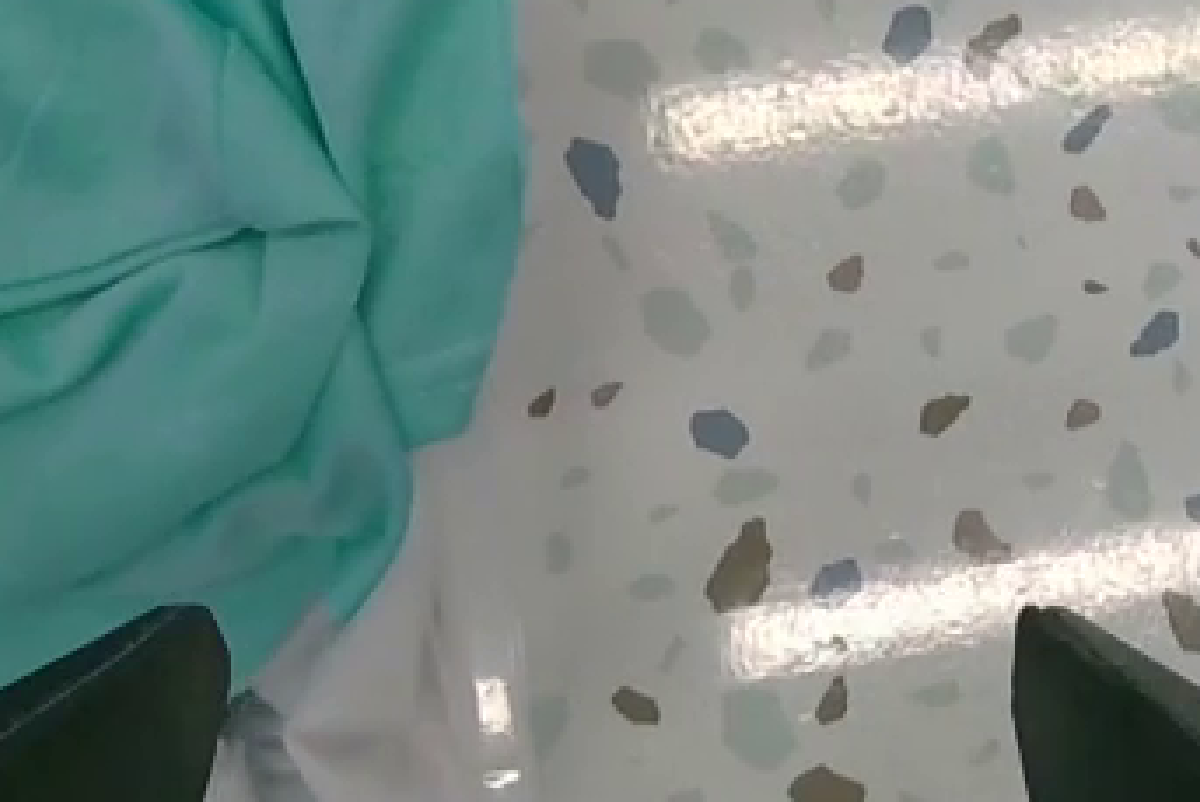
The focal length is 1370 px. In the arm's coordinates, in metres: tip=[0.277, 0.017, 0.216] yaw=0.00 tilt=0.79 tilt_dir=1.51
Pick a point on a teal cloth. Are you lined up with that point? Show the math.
Teal cloth: at (40, 152)
Going straight down, the gripper lands at: (591, 460)
Gap right in the picture ~ -0.095 m
Gap up in the picture ~ 0.062 m
Picture right, in the arm's axes = (cos(yaw), sin(yaw)) = (cos(0.00), sin(0.00)) = (1.000, 0.000)
Picture up, in the arm's axes = (-sin(yaw), cos(yaw)) = (0.000, 1.000)
Move = gap right * picture right + gap up * picture up = -0.095 * (1.000, 0.000) + 0.062 * (0.000, 1.000) = (-0.095, 0.062) m
Target = tip + move = (0.277, 0.017) + (-0.095, 0.062) = (0.182, 0.079) m
Distance to move = sqrt((-0.095)**2 + 0.062**2) = 0.113 m
Lined up (within 0.02 m)? 0.113 >= 0.02, so no
